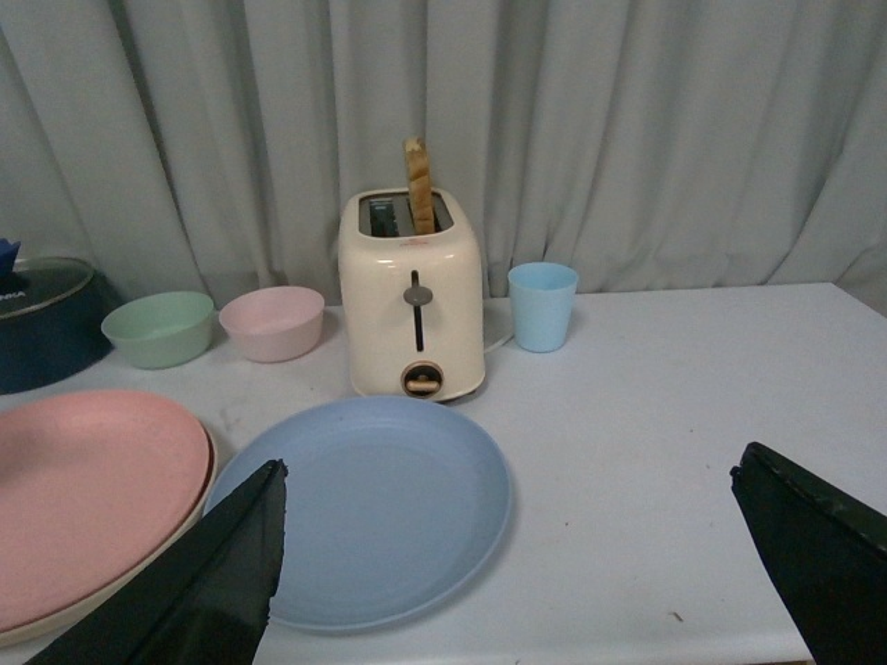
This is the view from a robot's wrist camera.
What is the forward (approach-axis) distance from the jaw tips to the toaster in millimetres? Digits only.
359
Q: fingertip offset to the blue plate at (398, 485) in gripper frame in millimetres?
left 46, down 260 and forward 255
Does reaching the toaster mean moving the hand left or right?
left
